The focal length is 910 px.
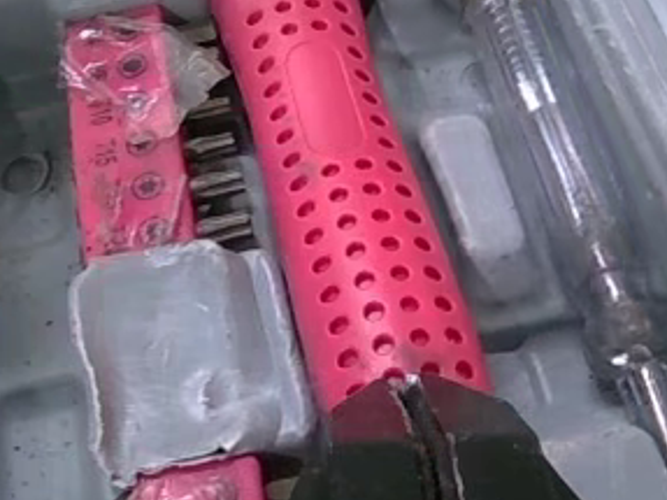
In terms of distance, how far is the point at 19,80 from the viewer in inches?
5.87

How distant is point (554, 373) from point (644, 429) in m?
0.016

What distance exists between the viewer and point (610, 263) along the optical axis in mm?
114

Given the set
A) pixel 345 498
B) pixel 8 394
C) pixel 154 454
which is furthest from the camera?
pixel 8 394

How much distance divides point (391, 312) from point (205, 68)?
0.052 metres

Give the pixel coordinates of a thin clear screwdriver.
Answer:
(572, 168)

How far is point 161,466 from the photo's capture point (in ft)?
0.342

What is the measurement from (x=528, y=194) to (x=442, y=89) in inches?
1.06

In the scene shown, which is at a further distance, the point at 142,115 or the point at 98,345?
the point at 142,115

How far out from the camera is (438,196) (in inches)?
5.20

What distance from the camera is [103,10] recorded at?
14.6 centimetres

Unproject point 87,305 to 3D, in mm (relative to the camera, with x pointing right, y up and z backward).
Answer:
(-31, -7, -113)

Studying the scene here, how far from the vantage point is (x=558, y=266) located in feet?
0.392

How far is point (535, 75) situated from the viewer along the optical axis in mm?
130

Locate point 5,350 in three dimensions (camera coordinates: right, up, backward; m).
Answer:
(-0.048, -0.015, -0.130)

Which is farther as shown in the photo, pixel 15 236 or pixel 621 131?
pixel 15 236

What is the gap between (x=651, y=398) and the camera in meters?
0.105
